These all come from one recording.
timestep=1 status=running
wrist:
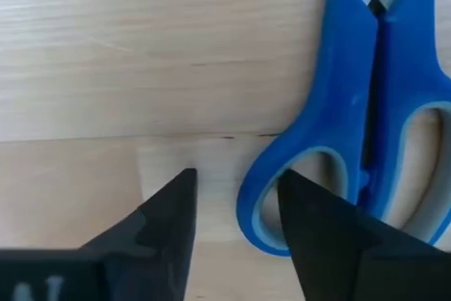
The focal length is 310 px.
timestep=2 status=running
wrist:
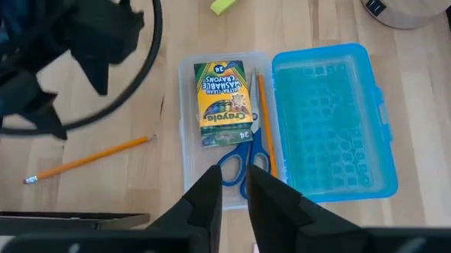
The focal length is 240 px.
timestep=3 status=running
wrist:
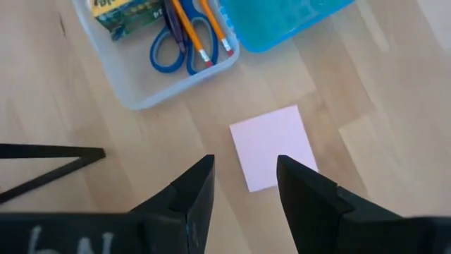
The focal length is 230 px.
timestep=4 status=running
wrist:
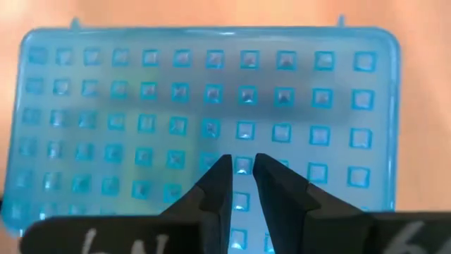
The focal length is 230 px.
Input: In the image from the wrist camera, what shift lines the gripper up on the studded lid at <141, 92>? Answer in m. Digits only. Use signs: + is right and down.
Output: (-0.058, -0.027)
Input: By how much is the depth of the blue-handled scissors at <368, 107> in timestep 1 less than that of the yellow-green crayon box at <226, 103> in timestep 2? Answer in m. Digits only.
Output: 0.243
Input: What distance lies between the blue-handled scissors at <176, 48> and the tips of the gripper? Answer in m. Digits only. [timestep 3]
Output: 0.194
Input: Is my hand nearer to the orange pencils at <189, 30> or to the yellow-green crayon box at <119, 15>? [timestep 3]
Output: orange pencils
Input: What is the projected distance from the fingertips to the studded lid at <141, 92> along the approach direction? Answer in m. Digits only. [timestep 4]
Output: 0.035
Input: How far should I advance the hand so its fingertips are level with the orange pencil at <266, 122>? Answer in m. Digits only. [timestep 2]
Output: 0.241
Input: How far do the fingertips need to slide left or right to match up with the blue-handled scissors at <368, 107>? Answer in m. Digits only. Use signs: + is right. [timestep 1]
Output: 0.034
